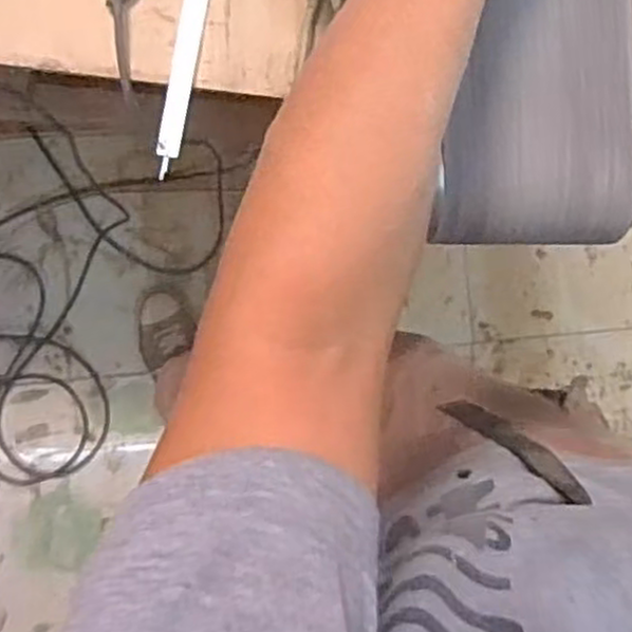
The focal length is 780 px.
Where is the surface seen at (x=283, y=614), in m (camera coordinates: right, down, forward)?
(-0.008, 0.076, 0.221)

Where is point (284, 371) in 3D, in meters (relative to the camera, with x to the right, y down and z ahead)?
(-0.010, 0.016, 0.260)

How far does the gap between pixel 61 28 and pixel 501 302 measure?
3.113 ft

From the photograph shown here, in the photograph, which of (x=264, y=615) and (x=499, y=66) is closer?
(x=264, y=615)

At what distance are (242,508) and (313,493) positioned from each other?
2.1 cm

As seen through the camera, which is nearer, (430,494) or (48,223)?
(430,494)

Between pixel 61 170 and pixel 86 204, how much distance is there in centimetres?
6.8

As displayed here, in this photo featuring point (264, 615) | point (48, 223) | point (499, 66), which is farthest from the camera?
point (48, 223)

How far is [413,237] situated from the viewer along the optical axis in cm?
29.9

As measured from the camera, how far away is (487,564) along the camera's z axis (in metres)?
0.355

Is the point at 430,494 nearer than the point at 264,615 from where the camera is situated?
No

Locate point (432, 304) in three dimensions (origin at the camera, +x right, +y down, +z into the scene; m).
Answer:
(0.203, -0.026, 1.345)

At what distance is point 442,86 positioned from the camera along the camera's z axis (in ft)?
0.957

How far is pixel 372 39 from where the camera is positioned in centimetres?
28.4

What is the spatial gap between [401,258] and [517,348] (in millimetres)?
1123

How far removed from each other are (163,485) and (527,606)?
16.3 cm

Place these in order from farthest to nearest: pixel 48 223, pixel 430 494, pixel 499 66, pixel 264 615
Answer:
pixel 48 223, pixel 430 494, pixel 499 66, pixel 264 615

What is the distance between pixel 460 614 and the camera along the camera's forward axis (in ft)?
1.012

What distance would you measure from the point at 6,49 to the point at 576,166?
451 mm

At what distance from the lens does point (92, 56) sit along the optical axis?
1.971 feet

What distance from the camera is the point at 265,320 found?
0.263 metres

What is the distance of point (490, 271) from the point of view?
1350mm

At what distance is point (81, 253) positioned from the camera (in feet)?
4.212
